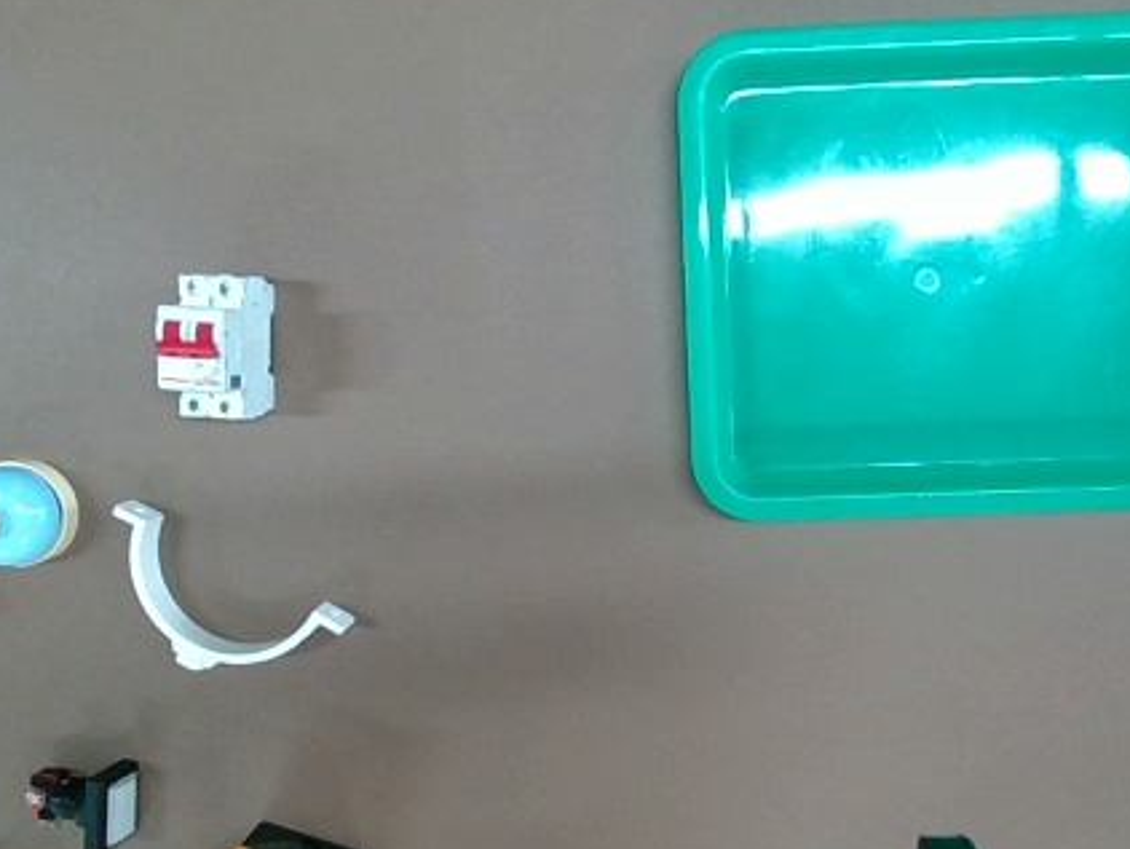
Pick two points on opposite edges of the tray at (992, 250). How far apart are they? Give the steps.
Real size ≈ 26.0 cm
Edge pixels: (991, 23), (1011, 510)
Size in pixels = sqrt((1011 - 991)^2 + (510 - 23)^2) = 487 px
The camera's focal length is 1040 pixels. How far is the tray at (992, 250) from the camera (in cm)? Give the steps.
Depth = focal length * real size / size in pixels = 1040 * 26.0 / 487 = 55.5 cm
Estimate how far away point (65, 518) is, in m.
0.614
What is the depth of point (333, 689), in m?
0.639
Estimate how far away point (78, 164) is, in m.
0.590
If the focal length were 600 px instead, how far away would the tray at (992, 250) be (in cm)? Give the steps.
Depth = focal length * real size / size in pixels = 600 * 26.0 / 487 = 32.0 cm
